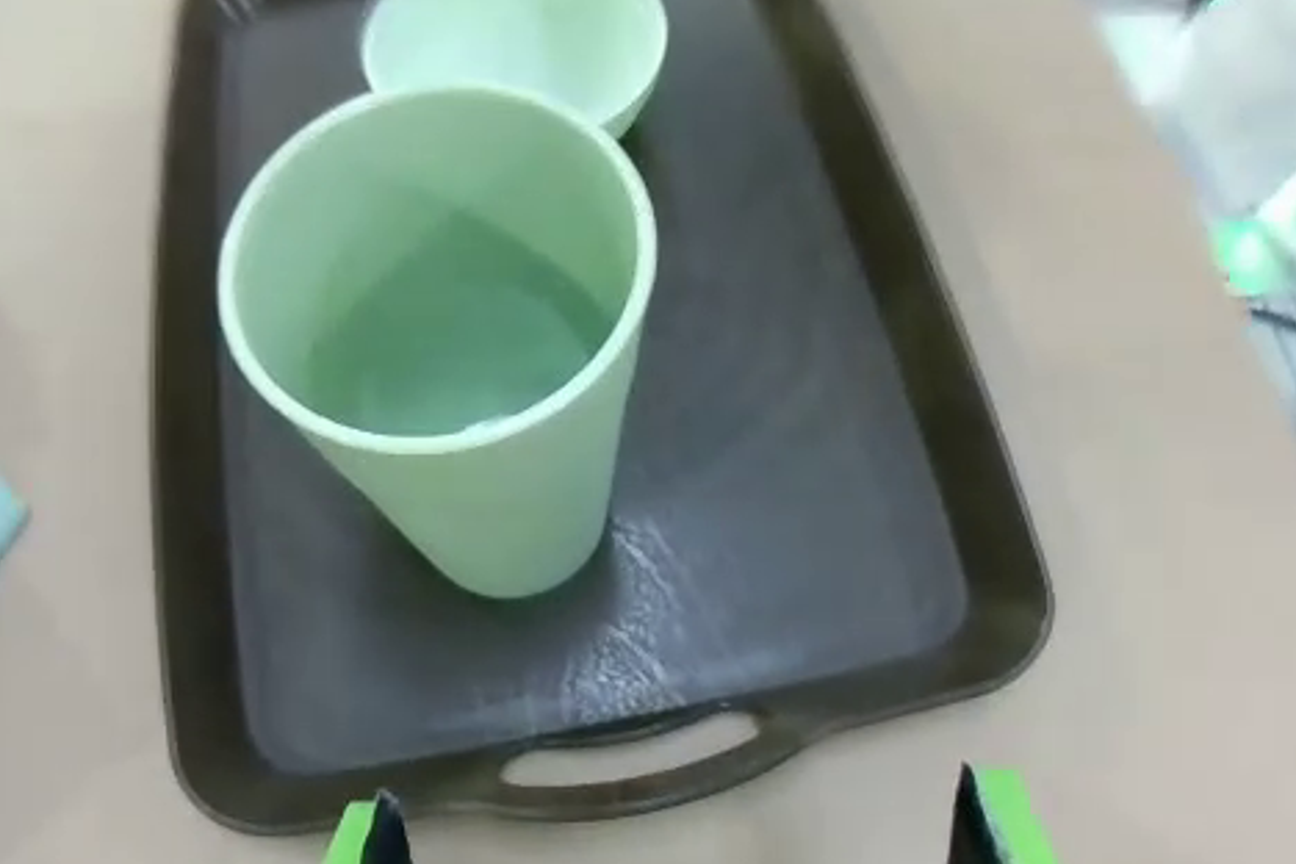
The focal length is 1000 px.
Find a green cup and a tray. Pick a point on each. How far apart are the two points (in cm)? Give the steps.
Green cup: at (438, 264), depth ≈ 25.9 cm
Tray: at (818, 563), depth ≈ 33.6 cm
Gap across the image ≈ 14.3 cm
Depth gap = 33.6 − 25.9 = 7.7 cm
Distance = √(gap across the image² + depth gap²) = √(14.3² + 7.7²) = 16.2 cm
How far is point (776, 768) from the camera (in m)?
0.315
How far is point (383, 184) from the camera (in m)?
0.223
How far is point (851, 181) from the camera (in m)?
0.385
